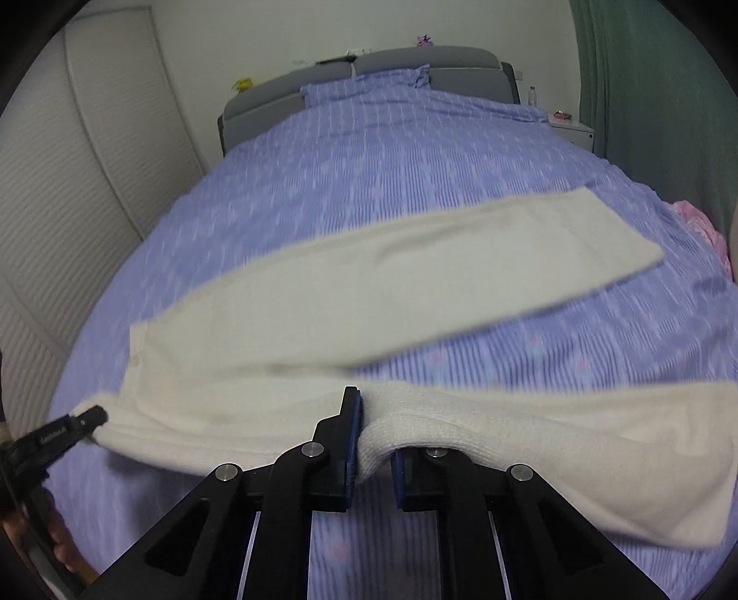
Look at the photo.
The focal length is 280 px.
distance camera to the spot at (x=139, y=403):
303 millimeters
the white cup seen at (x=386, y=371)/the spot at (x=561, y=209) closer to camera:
not in view
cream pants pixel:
(x=392, y=286)
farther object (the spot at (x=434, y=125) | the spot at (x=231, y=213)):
the spot at (x=434, y=125)
